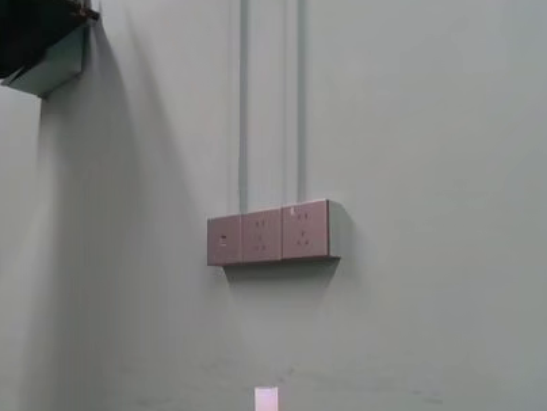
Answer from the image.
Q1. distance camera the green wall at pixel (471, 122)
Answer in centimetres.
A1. about 73.1 cm

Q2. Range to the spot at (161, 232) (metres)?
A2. about 1.118 m

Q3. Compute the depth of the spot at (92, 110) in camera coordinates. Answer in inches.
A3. about 53.9 in

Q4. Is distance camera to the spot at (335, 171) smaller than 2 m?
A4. yes

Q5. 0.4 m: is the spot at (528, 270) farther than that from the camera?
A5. yes

